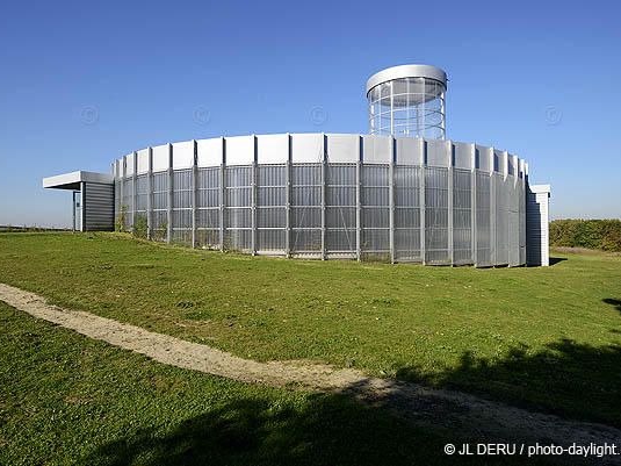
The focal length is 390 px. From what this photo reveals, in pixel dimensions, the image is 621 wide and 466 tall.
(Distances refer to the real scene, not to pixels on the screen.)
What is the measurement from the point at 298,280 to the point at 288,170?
11046 mm

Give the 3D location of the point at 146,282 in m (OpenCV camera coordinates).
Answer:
(-6.31, 1.93, 15.11)

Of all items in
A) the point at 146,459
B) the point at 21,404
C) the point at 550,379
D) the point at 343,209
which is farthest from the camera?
the point at 343,209

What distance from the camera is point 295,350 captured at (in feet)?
28.0

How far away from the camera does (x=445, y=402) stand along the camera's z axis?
6239mm

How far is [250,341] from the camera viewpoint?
908 cm

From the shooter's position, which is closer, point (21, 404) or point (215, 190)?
point (21, 404)

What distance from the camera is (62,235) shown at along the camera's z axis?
104 ft

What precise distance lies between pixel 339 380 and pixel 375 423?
168 cm

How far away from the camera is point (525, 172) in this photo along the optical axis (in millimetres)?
36936

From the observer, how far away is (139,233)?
3208cm

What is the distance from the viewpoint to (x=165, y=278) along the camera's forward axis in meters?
16.1

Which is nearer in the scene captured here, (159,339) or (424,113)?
(159,339)

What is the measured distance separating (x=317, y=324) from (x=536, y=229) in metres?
34.9

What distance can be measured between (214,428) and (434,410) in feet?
10.8

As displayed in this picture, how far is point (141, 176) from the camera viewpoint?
106ft

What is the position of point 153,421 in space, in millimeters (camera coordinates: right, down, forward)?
(-2205, 2649, 5510)

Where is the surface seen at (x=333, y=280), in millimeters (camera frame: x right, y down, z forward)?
(1061, 2153, 17545)

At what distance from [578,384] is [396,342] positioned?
11.9 ft

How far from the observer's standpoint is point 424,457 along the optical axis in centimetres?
461

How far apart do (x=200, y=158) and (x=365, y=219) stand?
41.7 ft

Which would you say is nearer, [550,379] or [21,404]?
[21,404]

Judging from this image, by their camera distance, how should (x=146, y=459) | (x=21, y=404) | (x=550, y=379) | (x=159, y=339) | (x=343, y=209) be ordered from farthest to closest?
1. (x=343, y=209)
2. (x=159, y=339)
3. (x=550, y=379)
4. (x=21, y=404)
5. (x=146, y=459)
